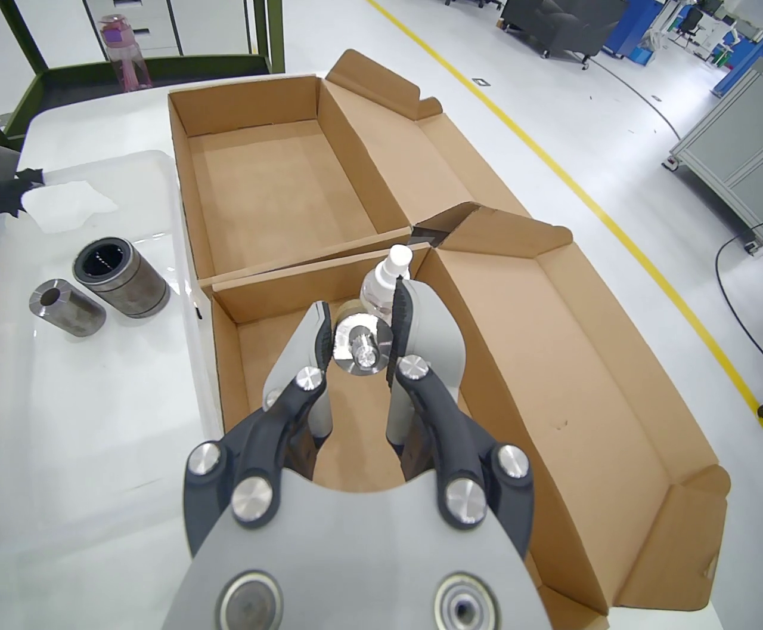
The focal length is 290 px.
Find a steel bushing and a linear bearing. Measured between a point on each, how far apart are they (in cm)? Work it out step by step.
Steel bushing: pixel (67, 308), depth: about 24.2 cm
Linear bearing: pixel (123, 277), depth: about 24.0 cm
Gap across the image: about 6.4 cm
Depth gap = 24.2 - 24.0 = 0.2 cm
Distance = sqrt(gap across the image^2 + depth gap^2) = sqrt(6.4^2 + 0.2^2) = 6.4 cm
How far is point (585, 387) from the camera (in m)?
0.296
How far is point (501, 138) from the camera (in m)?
1.706
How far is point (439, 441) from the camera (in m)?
0.070
